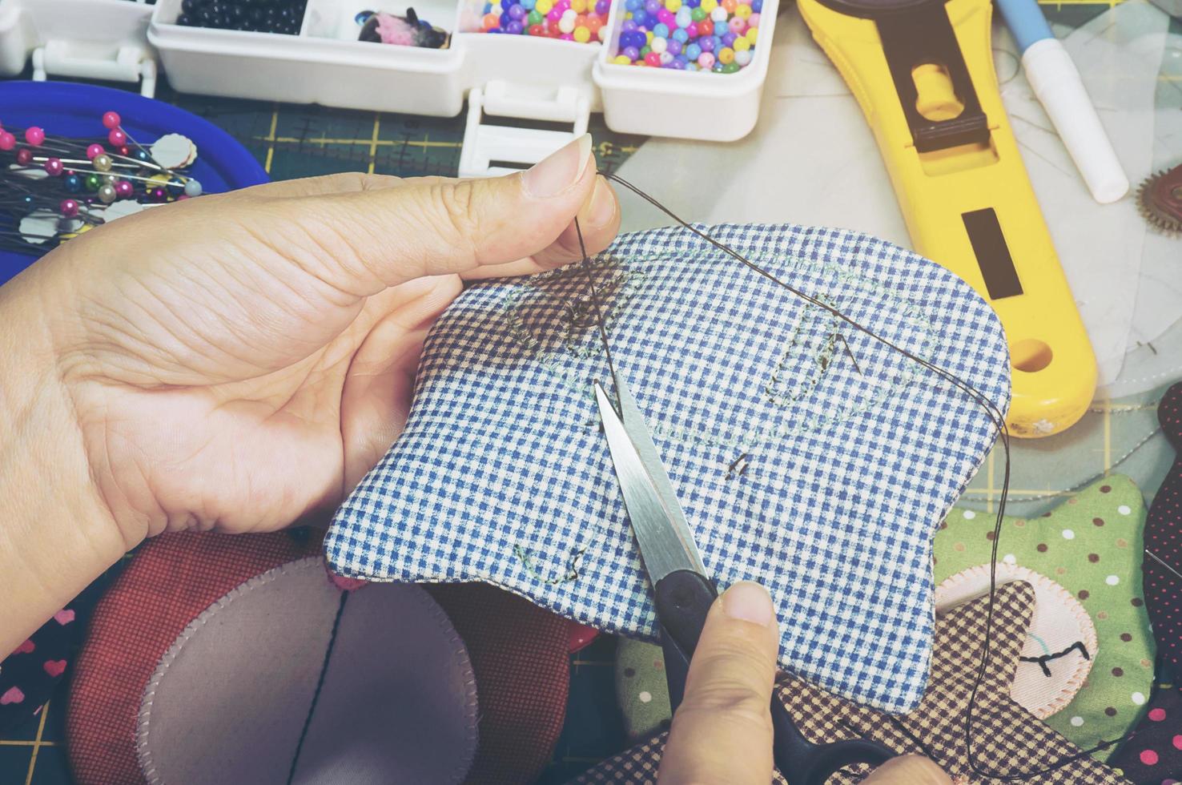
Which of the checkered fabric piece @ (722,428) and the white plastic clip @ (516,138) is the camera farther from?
The white plastic clip
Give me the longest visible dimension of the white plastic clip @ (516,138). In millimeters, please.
39 mm
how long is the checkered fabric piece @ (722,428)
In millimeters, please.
131 mm
